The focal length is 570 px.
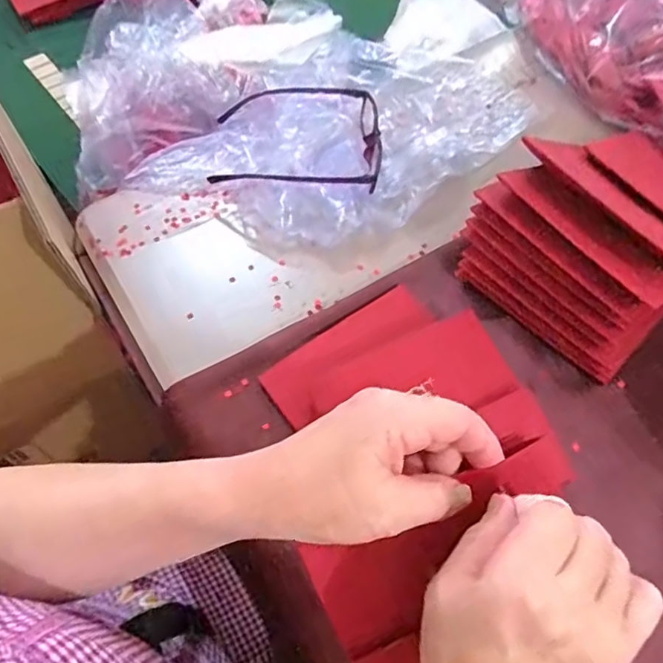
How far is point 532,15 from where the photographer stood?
63.3 cm

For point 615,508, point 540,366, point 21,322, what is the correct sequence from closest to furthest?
point 615,508, point 540,366, point 21,322

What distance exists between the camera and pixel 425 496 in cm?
25.6

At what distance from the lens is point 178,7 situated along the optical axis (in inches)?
22.51

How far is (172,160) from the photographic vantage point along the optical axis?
1.701 ft

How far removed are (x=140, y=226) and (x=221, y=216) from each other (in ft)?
0.230

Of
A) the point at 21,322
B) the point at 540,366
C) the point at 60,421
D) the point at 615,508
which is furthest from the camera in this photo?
the point at 60,421

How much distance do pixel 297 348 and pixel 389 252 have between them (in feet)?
0.407

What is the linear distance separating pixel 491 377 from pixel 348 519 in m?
0.197

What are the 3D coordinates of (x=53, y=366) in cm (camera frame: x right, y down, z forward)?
(-25.4, 3.2, 51.2)

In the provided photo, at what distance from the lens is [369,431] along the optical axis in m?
0.253

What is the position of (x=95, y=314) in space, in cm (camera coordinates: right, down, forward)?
(-21.2, -1.6, 50.6)

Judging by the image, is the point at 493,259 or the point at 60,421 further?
the point at 60,421

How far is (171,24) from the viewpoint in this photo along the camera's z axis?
58.0cm

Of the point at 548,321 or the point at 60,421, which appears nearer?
the point at 548,321

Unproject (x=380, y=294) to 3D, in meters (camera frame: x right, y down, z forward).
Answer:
(0.039, -0.029, 0.454)

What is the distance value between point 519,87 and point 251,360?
1.331ft

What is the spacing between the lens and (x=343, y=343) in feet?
1.409

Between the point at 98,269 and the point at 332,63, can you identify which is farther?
the point at 332,63

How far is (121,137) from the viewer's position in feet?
1.920

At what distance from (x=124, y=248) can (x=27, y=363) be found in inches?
5.41

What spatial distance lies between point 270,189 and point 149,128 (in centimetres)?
19.5

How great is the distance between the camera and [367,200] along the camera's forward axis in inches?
19.48
